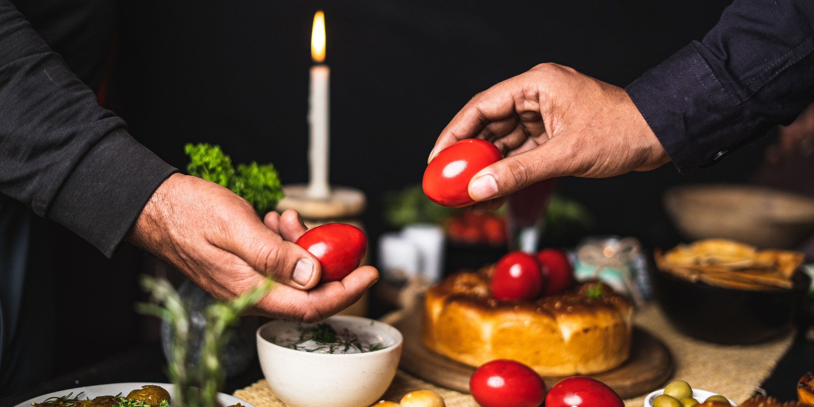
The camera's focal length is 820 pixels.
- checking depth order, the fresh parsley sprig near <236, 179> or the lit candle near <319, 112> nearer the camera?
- Pretty sure it's the fresh parsley sprig.
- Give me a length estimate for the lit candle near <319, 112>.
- I'd put the lit candle near <319, 112> at 20.2 centimetres.
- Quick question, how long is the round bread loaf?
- close to 19.7 centimetres
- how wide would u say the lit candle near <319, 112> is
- I'd say 1.9 centimetres.
